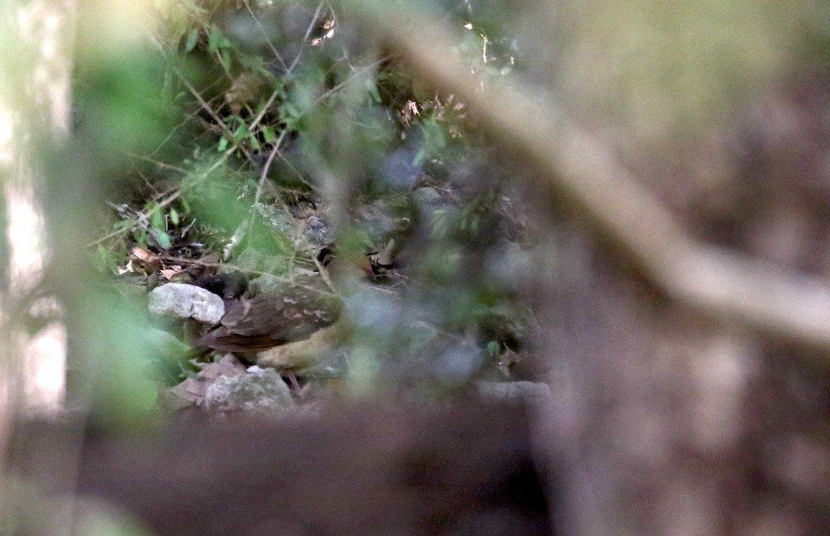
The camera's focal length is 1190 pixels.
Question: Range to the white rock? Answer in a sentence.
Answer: I'd say 104.6 centimeters.

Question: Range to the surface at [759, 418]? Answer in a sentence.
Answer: I'd say 54.4 centimeters.

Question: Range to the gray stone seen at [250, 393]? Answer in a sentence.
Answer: I'd say 91.5 centimeters.

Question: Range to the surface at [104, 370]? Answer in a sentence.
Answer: I'd say 48.0 centimeters.

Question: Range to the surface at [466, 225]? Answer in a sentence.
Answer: I'd say 85.2 centimeters.

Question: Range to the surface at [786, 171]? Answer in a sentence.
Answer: I'd say 53.7 centimeters.

